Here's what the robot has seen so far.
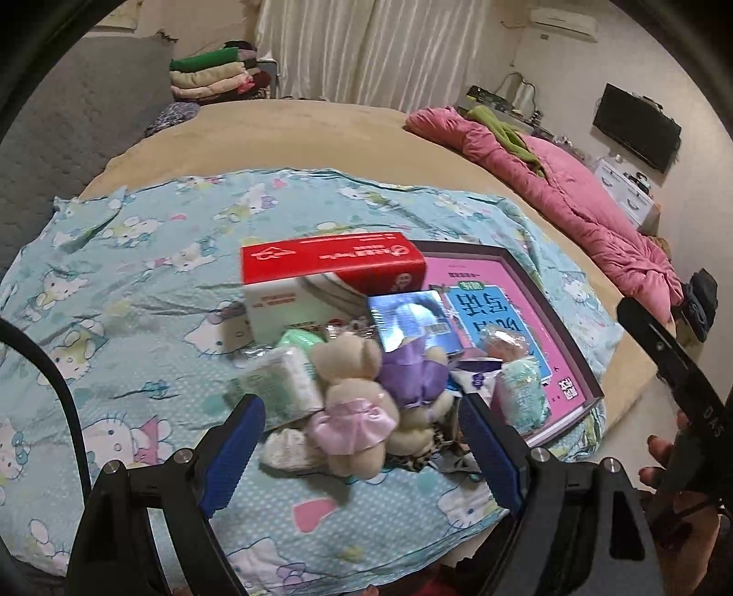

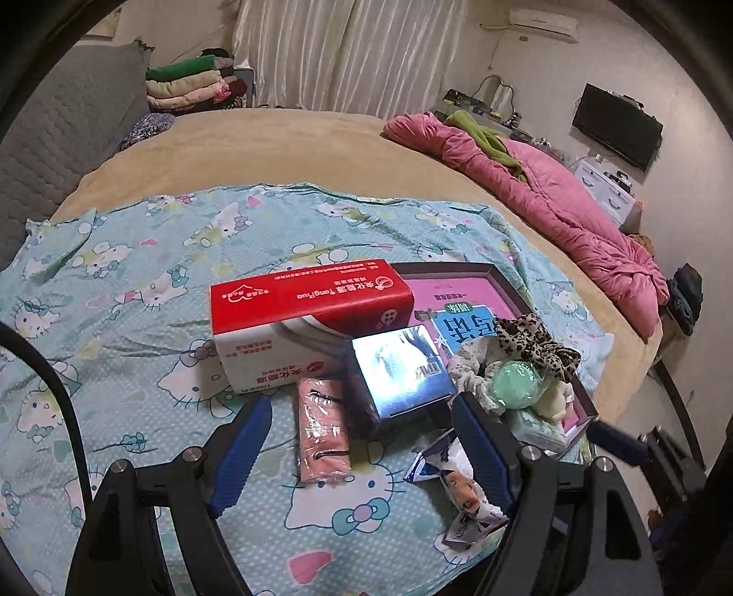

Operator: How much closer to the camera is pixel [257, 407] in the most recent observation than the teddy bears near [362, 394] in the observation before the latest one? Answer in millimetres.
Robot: 85mm
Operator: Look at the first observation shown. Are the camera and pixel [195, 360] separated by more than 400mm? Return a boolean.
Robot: false
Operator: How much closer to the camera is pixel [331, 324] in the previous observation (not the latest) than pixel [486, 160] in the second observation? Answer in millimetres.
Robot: 556mm
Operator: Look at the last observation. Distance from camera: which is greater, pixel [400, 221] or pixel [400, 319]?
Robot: pixel [400, 221]
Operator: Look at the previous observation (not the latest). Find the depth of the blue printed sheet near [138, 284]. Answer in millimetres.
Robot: 274mm
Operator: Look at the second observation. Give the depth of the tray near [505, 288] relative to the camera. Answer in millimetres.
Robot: 422mm
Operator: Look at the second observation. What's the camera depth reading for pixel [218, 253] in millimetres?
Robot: 363mm
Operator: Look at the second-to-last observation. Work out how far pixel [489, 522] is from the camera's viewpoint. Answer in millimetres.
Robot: 209mm
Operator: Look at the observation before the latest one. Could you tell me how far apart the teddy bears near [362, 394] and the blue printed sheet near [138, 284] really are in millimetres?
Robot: 317mm
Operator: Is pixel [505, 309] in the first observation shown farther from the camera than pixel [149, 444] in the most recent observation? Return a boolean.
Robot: true
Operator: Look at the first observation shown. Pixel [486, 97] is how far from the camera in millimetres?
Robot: 2220mm
